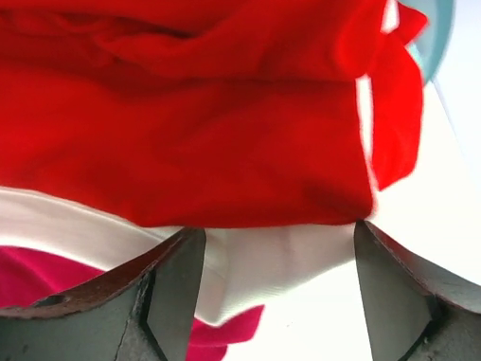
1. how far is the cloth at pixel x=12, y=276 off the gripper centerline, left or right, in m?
left: 0.107 m
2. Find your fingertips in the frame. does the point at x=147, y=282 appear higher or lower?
lower
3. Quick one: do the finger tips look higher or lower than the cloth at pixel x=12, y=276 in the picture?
higher
